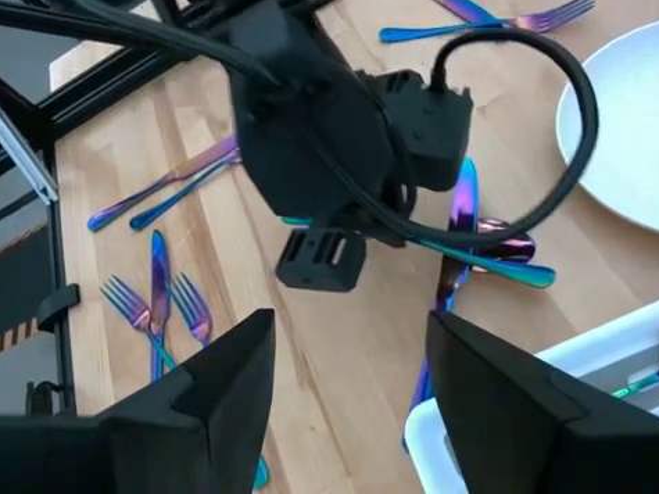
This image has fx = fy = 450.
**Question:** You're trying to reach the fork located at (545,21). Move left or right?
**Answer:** Right.

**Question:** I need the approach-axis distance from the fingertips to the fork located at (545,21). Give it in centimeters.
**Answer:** 37.6 centimeters.

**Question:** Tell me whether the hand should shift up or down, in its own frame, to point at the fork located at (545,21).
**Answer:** Up.

